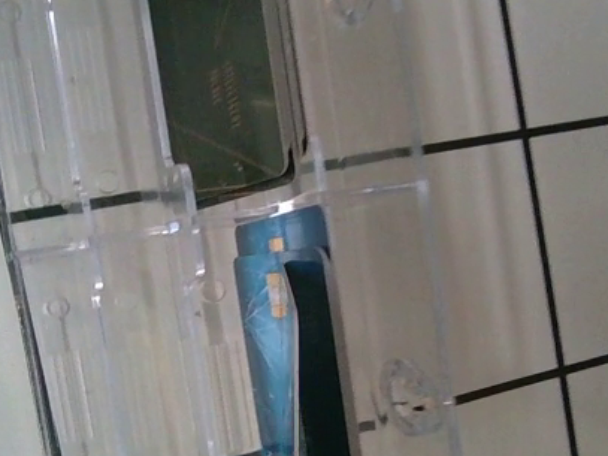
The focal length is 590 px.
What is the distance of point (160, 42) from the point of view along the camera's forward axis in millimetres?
149

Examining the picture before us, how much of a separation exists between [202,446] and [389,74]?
0.155m

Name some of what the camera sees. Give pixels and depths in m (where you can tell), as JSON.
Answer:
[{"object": "clear plastic rectangular tray", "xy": [73, 219]}, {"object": "bright blue plastic credit card", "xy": [260, 353]}, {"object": "dark plastic card", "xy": [215, 54], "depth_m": 0.134}]

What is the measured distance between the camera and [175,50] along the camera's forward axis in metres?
0.145

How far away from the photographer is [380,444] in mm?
221

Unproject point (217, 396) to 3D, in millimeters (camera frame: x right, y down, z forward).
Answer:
(-31, 60, 206)

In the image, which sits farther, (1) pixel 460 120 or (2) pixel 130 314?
(1) pixel 460 120

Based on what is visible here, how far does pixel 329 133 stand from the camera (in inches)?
8.83

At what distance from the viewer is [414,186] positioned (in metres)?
0.232

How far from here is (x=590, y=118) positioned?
255 millimetres

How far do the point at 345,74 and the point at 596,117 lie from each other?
0.112 metres

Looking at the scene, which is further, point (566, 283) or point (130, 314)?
point (566, 283)

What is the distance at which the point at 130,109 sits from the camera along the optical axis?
0.672 ft

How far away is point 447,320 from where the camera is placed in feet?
0.762

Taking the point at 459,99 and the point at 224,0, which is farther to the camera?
the point at 459,99

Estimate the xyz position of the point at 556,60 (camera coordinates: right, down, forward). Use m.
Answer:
(0.103, -0.068, 0.252)

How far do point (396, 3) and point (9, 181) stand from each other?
0.510ft

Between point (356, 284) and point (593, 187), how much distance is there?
4.46 inches
